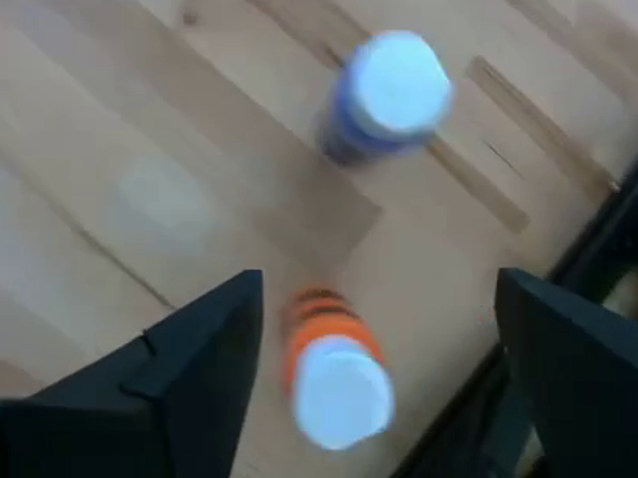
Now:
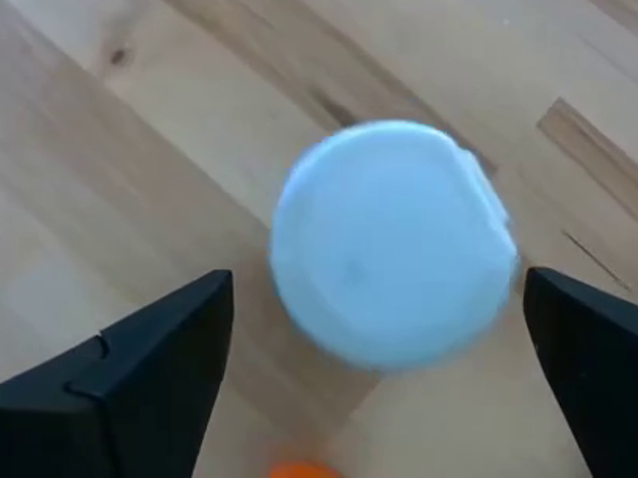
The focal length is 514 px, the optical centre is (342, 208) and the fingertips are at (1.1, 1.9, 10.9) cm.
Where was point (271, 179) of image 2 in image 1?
[295, 101]
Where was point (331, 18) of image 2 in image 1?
out of view
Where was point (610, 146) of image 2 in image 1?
[510, 86]
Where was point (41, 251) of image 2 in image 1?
[144, 154]
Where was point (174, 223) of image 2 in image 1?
[233, 132]
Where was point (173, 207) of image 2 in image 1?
[231, 121]
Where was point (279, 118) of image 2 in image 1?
[300, 62]
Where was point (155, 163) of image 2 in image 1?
[219, 92]
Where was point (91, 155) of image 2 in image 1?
[174, 86]
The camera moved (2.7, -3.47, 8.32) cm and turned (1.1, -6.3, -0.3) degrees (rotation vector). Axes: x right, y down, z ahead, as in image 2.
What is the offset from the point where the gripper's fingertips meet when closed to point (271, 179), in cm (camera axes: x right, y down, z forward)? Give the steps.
Same point in image 1: (295, 101)
Lens distortion: small
With the camera's turn undone = (295, 101) rotated by (-1.1, 6.3, 0.3) degrees = (352, 112)
Shift in x = 352 - 271 = 81 px
Pixels from centre = 352 - 342 = 10 px
Depth = (focal length · move right - pixels from centre · move ahead) / shift = (514 · 2.7 - 10 · 8.32) / 81 = (1387.8 - 83.2) / 81 = 1304.6 / 81 = 16.1 cm
Right of the camera = (x - centre x) · depth / focal length = (271 - 342) · 16.1 / 514 = -2.2 cm
Down from the camera = (y - centre y) · depth / focal length = (179 - 208) · 16.1 / 514 = -0.9 cm
Offset = (right, down, depth) - fingertips = (-2.2, -0.9, 16.1) - (1.1, 1.9, 10.9) = (-3.3, -2.8, 5.2) cm
Between the fingers? no
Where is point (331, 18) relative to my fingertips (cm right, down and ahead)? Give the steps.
Same point in image 1: out of view, so can't triangulate
Estimated depth ≈ 15.4 cm
Right of the camera = (x - centre x) · depth / focal length = (331 - 342) · 15.4 / 514 = -0.3 cm
Down from the camera = (y - centre y) · depth / focal length = (18 - 208) · 15.4 / 514 = -5.7 cm
Offset = (right, down, depth) - fingertips = (-0.3, -5.7, 15.4) - (1.1, 1.9, 10.9) = (-1.4, -7.6, 4.5) cm
Between the fingers? no
